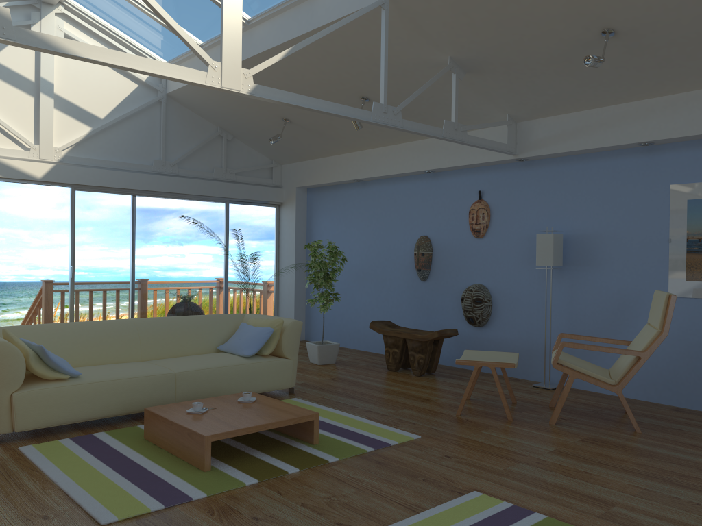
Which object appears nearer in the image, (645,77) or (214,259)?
(645,77)

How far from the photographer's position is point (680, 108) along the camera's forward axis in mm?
4853

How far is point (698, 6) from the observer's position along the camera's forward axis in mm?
3986

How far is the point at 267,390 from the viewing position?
5058 mm

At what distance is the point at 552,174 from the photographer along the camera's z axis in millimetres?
5897

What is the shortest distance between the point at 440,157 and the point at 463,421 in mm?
3207

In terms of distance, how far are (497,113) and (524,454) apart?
11.3 feet

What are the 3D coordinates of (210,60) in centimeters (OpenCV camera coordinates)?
(-86, -124, 372)

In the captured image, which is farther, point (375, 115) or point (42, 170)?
point (42, 170)

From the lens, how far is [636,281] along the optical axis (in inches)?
209

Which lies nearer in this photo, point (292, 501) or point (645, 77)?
point (292, 501)

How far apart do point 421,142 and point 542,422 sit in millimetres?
3551

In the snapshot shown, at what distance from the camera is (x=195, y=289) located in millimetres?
8040

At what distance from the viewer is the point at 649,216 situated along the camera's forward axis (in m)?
5.22

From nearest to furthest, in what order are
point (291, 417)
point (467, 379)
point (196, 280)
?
1. point (291, 417)
2. point (467, 379)
3. point (196, 280)

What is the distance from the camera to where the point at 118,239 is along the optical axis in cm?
735

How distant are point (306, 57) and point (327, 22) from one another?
2.22 feet

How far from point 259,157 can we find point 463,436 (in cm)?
572

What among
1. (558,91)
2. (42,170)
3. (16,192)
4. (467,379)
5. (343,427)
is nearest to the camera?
(343,427)

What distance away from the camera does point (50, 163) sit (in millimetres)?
6853

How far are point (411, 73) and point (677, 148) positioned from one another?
7.83 ft

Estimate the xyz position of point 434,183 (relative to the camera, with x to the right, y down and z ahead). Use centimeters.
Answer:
(97, -92, 700)

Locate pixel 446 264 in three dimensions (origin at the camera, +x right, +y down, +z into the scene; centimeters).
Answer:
(108, 1, 686)
